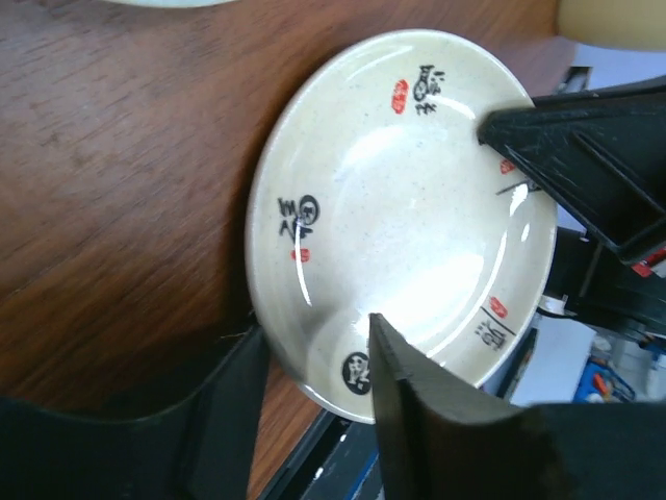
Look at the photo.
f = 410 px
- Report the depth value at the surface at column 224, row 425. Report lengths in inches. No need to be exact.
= 4
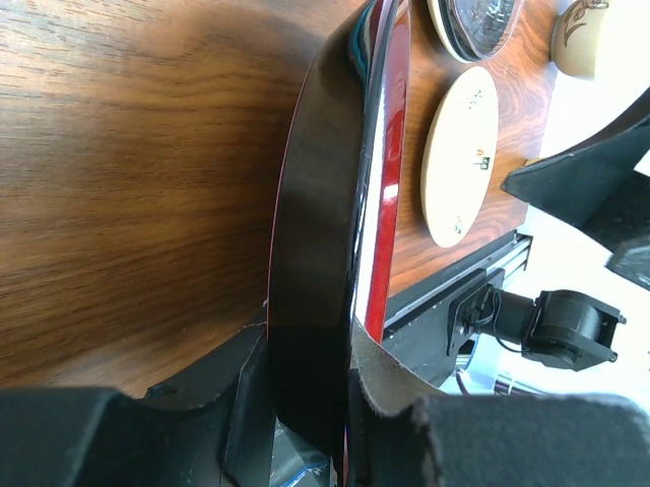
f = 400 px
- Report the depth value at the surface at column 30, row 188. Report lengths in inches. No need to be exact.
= 5
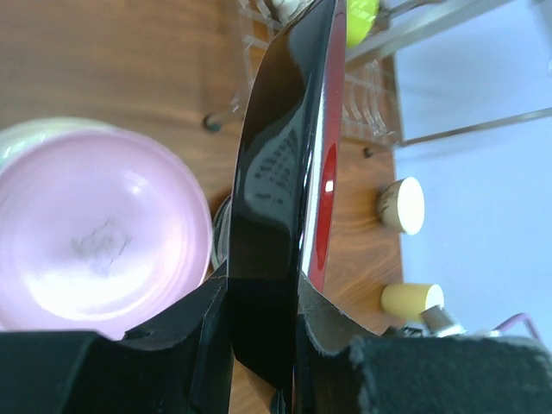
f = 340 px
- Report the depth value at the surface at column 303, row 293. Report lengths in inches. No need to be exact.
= 4
